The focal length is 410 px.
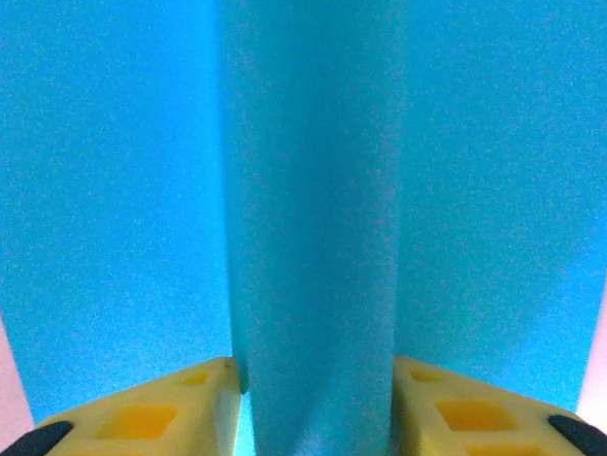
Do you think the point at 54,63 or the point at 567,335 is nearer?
the point at 54,63

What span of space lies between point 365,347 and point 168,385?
0.124 feet

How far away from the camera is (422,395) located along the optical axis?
0.234ft

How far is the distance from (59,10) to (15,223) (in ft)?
0.144

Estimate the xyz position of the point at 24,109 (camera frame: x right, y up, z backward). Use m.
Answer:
(-0.055, 0.023, -0.078)

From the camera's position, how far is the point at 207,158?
0.082 meters

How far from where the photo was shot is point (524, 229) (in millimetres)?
90

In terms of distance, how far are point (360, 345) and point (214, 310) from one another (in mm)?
38

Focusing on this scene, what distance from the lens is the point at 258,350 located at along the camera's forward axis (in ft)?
0.233

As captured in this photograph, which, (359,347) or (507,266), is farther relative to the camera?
(507,266)

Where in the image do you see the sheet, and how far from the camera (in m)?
(95, 186), 0.083 m

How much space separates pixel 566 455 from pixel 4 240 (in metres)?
0.109

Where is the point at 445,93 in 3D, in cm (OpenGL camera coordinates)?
(2.8, 2.7, -8.0)

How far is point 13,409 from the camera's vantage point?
0.332 feet

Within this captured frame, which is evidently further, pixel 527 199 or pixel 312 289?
pixel 527 199

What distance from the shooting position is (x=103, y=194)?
0.084m

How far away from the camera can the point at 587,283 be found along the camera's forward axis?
95mm

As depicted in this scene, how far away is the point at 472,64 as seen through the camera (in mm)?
79
